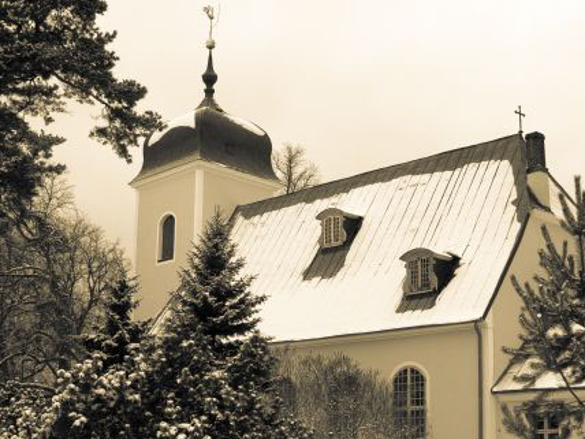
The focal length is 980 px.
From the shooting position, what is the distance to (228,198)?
34283 millimetres

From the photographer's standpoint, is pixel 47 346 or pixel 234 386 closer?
pixel 234 386

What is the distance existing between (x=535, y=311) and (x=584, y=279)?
752mm

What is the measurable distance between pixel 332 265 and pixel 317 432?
24.5ft

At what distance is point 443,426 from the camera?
2202cm

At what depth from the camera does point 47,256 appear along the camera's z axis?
21945 mm

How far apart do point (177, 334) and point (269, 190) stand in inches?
982

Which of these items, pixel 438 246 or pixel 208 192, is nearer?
pixel 438 246

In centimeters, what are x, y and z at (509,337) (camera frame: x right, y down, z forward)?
(480, 261, 2203)

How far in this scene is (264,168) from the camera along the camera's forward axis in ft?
118

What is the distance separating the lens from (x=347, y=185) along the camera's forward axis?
30.0 m

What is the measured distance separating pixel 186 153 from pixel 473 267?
46.3 feet

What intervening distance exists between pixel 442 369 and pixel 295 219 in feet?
31.1

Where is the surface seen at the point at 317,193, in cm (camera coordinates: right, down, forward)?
(79, -81, 3094)

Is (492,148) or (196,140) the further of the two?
(196,140)

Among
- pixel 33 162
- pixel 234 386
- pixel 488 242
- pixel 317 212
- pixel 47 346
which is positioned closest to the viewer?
pixel 234 386

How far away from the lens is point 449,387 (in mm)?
22049

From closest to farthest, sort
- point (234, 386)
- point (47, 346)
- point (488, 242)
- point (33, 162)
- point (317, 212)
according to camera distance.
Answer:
point (234, 386)
point (33, 162)
point (488, 242)
point (317, 212)
point (47, 346)

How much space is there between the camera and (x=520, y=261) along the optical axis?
74.7ft

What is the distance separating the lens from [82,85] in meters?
19.2

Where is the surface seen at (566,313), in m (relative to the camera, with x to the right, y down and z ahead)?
(3.44, 1.18, 12.51)

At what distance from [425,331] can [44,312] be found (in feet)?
40.4

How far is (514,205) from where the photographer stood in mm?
23847
